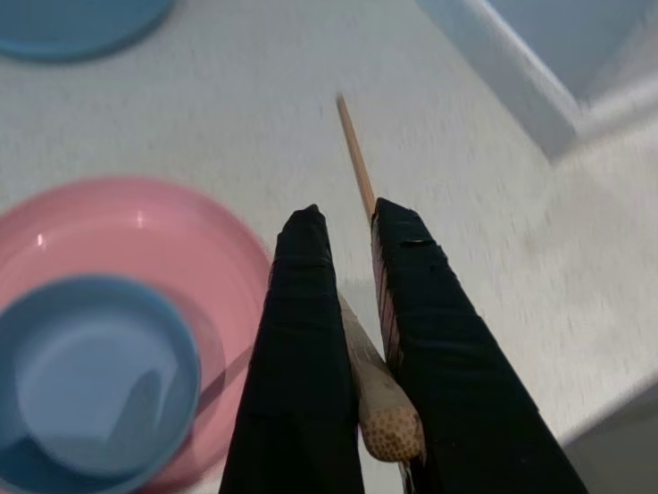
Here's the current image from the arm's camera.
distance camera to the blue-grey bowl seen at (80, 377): 318 mm
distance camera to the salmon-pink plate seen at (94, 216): 380 mm
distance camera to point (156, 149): 434 mm
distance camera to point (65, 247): 372 mm
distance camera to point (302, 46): 509 mm
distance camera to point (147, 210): 388 mm
